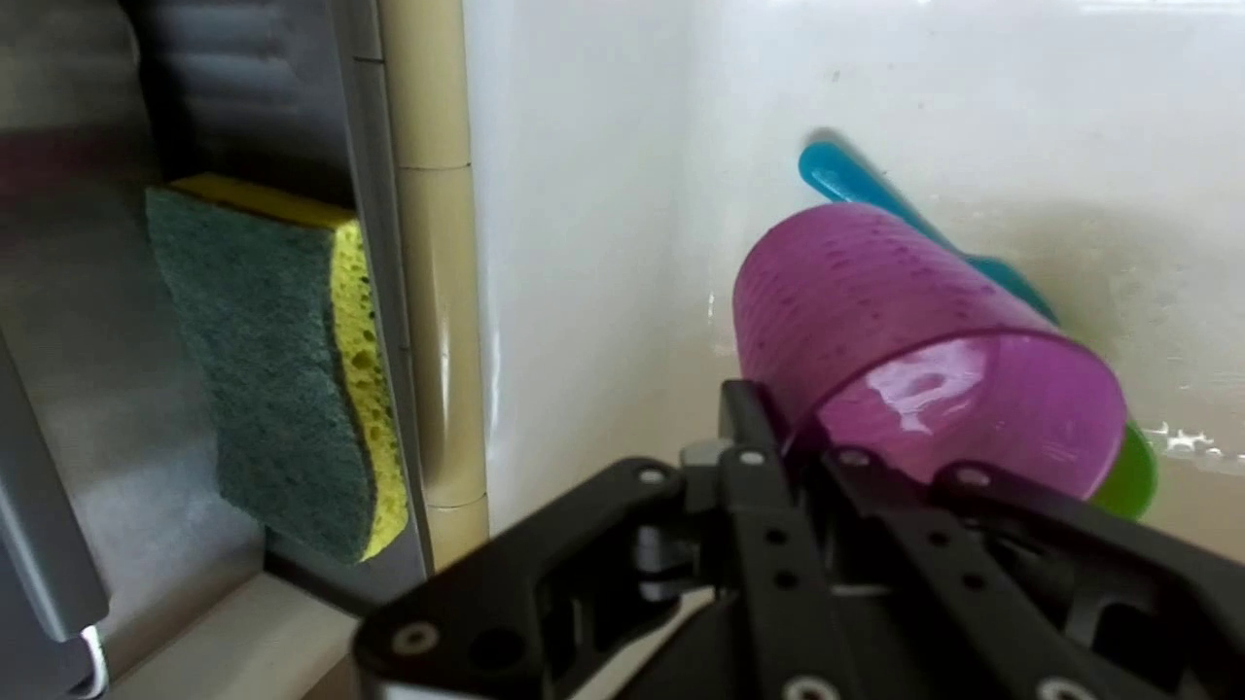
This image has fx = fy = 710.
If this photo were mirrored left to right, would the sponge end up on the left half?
no

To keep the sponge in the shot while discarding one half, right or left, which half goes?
right

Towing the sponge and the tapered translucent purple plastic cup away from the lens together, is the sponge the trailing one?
no

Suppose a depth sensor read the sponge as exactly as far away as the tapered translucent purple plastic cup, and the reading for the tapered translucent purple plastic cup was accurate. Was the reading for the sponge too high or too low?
too low

